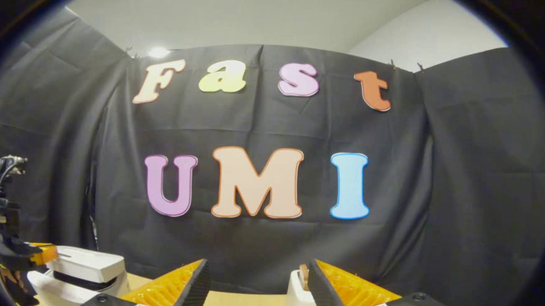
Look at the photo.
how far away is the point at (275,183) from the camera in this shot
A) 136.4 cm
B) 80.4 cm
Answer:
B) 80.4 cm
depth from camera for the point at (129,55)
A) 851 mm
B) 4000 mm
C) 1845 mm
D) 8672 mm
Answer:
A) 851 mm
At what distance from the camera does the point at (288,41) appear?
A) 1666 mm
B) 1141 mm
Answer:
A) 1666 mm
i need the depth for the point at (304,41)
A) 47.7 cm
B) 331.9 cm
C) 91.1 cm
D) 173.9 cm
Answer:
D) 173.9 cm
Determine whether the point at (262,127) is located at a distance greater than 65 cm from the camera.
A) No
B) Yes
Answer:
B) Yes
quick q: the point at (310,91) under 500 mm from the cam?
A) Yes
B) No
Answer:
B) No
